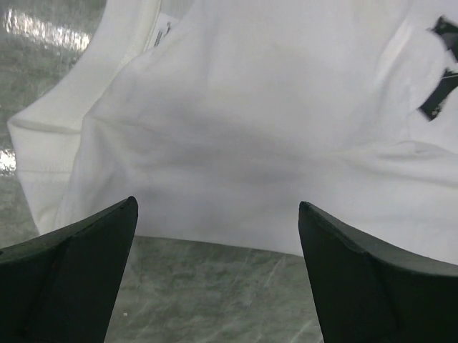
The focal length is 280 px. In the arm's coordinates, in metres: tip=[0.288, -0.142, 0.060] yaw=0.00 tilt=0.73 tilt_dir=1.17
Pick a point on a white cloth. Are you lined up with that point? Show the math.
White cloth: at (272, 128)
Spot straight below the gripper: (197, 183)
Error right in the picture ≈ 0.054 m
Error up in the picture ≈ 0.037 m
Picture right, in the arm's axes = (cos(yaw), sin(yaw)) = (cos(0.00), sin(0.00)) = (1.000, 0.000)
Picture up, in the arm's axes = (-sin(yaw), cos(yaw)) = (0.000, 1.000)
Move = error right × picture right + error up × picture up = 0.054 × (1.000, 0.000) + 0.037 × (0.000, 1.000) = (0.054, 0.037) m
Target = tip + move = (0.288, -0.142) + (0.054, 0.037) = (0.342, -0.105) m
Length of the move = √(0.054² + 0.037²) = 0.065 m
Lined up (within 0.02 m)? 0.065 ≥ 0.02, so no
